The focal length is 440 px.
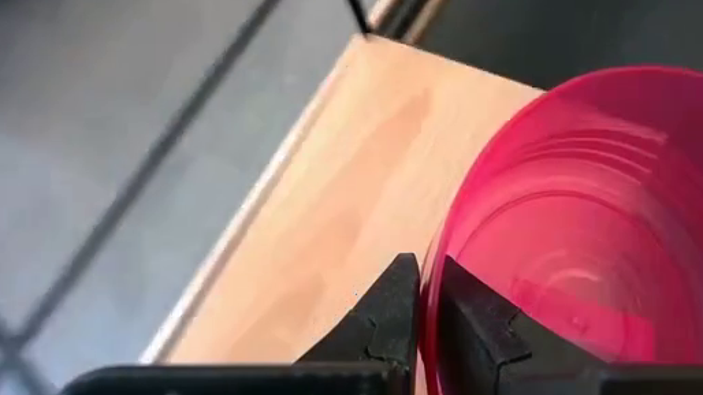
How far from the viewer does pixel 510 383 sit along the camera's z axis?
0.052 m

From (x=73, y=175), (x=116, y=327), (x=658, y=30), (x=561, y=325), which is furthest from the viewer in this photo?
(x=73, y=175)

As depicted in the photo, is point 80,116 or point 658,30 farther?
point 80,116

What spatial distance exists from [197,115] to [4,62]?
1.197 m

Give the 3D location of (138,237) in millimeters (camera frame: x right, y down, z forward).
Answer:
(-690, 129, 1492)

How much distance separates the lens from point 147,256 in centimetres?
145.3

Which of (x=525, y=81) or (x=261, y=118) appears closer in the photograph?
(x=525, y=81)

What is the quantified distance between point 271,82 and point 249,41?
223mm

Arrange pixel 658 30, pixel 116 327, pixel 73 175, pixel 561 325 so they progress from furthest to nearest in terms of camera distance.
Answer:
pixel 73 175
pixel 116 327
pixel 658 30
pixel 561 325

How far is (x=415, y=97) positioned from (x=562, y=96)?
0.166m

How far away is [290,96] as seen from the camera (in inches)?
57.15

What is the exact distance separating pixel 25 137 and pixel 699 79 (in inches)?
89.53

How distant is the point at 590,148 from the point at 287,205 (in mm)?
192

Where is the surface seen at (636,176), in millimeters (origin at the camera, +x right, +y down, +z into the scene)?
(90, -6, 133)

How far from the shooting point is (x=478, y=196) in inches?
5.12

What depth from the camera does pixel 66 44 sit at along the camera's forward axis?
1.985 m

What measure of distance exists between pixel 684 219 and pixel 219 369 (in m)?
0.152

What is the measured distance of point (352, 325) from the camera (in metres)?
0.069

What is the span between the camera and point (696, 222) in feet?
0.433

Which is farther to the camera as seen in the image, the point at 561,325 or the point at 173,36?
the point at 173,36

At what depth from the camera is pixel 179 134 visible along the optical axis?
62.19 inches

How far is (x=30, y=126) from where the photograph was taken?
1890mm

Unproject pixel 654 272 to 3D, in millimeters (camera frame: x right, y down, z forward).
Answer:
(97, 24, 135)
